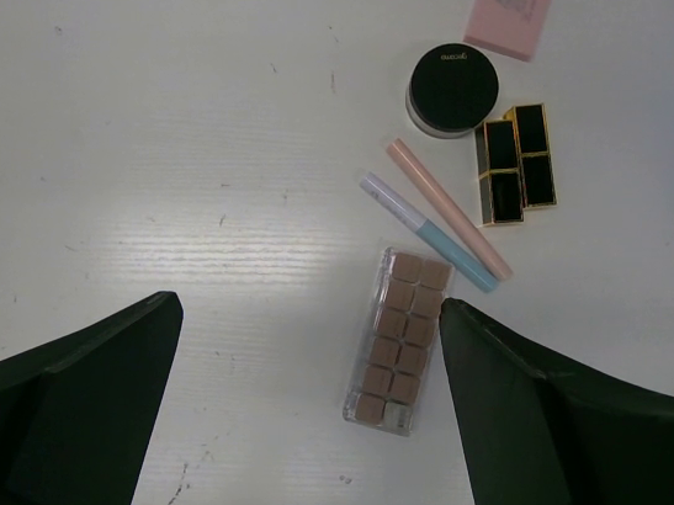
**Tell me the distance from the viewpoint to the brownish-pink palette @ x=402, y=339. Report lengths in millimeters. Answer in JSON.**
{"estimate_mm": 348}

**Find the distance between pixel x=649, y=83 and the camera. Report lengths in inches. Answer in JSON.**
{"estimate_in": 14.5}

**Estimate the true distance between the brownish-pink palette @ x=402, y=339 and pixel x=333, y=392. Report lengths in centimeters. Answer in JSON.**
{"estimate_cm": 6.4}

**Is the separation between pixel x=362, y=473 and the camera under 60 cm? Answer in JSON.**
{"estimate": true}

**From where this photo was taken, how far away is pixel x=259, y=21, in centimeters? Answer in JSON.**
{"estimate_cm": 36.7}

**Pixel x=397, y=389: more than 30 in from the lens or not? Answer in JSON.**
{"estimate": false}

